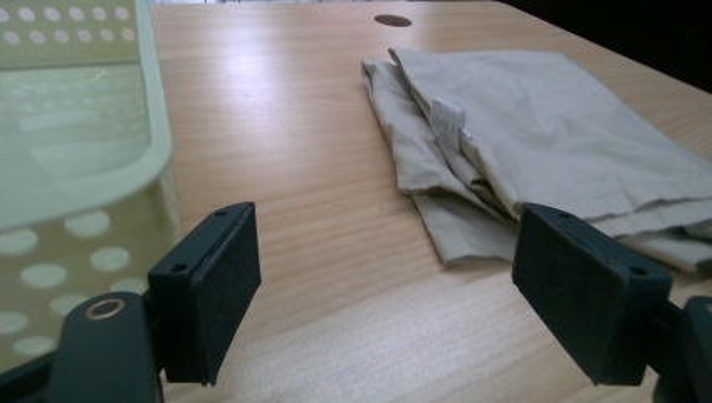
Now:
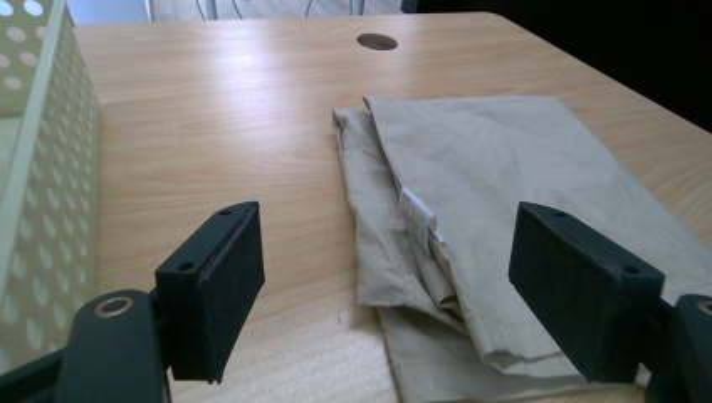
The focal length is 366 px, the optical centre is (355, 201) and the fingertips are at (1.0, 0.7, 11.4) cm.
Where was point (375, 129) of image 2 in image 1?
[402, 72]
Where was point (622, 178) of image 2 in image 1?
[623, 109]
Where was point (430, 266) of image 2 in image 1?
[459, 159]
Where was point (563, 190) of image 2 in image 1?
[571, 117]
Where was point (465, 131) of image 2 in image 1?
[481, 75]
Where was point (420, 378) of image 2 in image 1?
[457, 242]
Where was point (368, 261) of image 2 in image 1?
[406, 156]
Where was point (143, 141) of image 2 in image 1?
[194, 86]
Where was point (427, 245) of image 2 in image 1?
[457, 141]
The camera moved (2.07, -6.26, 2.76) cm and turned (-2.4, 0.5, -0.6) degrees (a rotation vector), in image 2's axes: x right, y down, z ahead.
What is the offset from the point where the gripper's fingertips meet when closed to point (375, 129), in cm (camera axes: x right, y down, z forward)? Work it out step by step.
Match in image 1: (402, 72)
Lens distortion: small
Corrected for the turn = (402, 72) rotated by (2.4, -0.5, 0.6) degrees = (401, 55)
Disparity in y = 55 - 129 = -74 px
Pixels from centre = 55 - 201 = -146 px
Depth = (focal length × move down - pixels from centre × move ahead) / disparity = (366 × (-6.26) - (-146) × 2.76) / (-74) = (-2291.16 - (-402.96)) / (-74) = -1888.2 / (-74) = 25.5 cm
Right of the camera = (x - centre x) × depth / focal length = (375 - 355) × 25.5 / 366 = 1.4 cm
Down from the camera = (y - centre y) × depth / focal length = (129 - 201) × 25.5 / 366 = -5.0 cm
Offset = (right, down, depth) - fingertips = (1.4, -5.0, 25.5) - (1.0, 0.7, 11.4) = (0.4, -5.7, 14.1) cm
Between the fingers? no
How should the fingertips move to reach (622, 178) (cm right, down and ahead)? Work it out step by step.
Match in image 1: (623, 109)
Lens distortion: small
Corrected for the turn = (623, 109) rotated by (2.4, -0.5, 0.6) degrees = (622, 96)
Disparity in y = 96 - 178 = -82 px
Pixels from centre = 96 - 201 = -105 px
Depth = (focal length × move down - pixels from centre × move ahead) / disparity = (366 × (-6.26) - (-105) × 2.76) / (-82) = (-2291.16 - (-289.8)) / (-82) = -2001.36 / (-82) = 24.4 cm
Right of the camera ≈ 18.0 cm
Down from the camera ≈ -1.5 cm
Offset = (right, down, depth) - fingertips = (18.0, -1.5, 24.4) - (1.0, 0.7, 11.4) = (17.0, -2.2, 13.0) cm
Between the fingers? no
